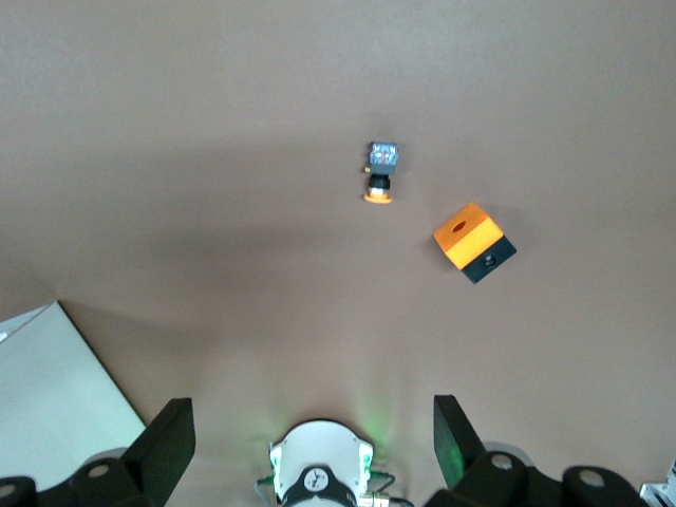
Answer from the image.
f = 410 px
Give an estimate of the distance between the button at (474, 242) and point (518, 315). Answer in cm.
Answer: 20.5
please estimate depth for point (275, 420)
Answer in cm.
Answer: 73.1
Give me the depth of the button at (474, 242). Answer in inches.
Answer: 20.5
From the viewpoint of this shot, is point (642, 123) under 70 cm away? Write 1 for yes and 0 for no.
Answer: 1
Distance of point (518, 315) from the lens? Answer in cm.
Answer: 65.1
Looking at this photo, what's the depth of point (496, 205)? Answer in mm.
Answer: 581
